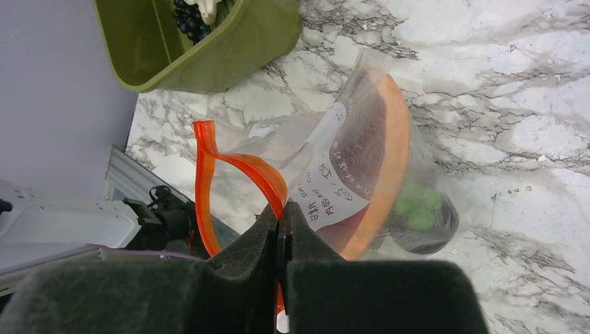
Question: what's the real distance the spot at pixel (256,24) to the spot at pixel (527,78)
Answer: Somewhere around 32.9cm.

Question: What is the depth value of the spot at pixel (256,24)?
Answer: About 37.9cm from the camera.

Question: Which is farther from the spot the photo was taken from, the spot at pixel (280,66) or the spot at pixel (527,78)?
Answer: I'd go with the spot at pixel (280,66).

